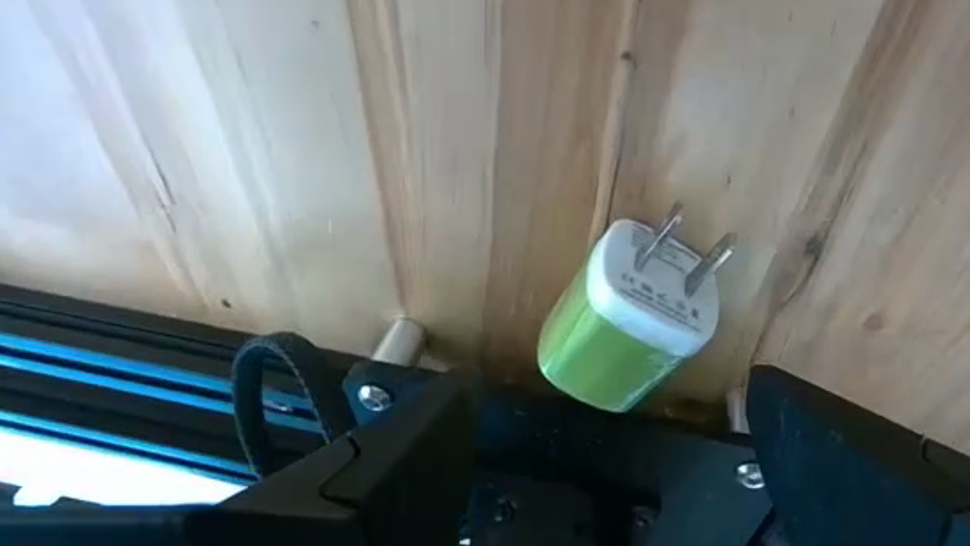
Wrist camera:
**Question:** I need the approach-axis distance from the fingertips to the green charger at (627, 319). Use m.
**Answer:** 0.012 meters ahead.

